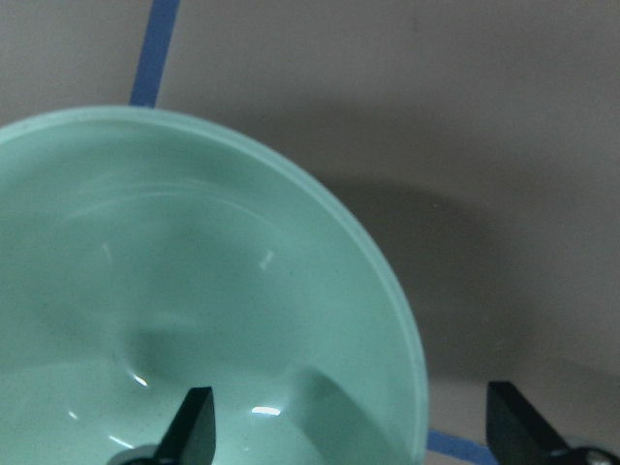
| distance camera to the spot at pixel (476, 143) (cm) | 17 |
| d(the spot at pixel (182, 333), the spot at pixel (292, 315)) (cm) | 4 |
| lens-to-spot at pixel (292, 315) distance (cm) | 17 |
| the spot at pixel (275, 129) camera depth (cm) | 17 |
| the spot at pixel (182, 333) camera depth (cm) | 17 |
